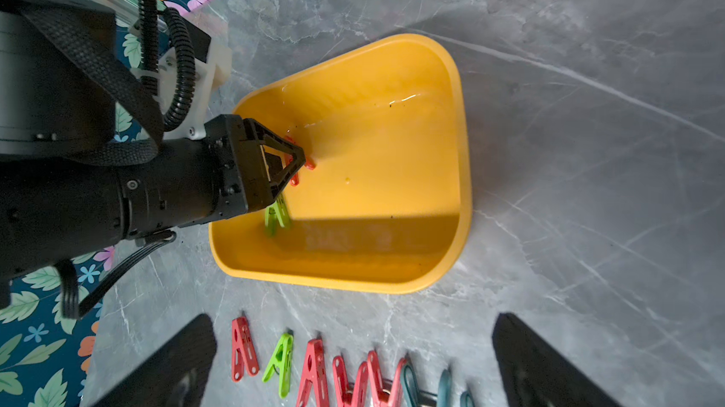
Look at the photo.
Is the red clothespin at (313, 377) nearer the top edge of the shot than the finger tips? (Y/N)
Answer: N
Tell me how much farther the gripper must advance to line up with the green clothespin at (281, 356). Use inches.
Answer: 4.4 inches
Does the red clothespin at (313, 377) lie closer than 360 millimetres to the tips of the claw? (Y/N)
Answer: Y
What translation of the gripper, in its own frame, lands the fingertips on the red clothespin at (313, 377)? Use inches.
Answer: Left: 1.2 inches; down: 7.0 inches; forward: 3.3 inches
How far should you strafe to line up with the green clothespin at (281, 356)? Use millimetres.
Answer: Left: 65 millimetres
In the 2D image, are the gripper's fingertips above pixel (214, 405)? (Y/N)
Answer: Y
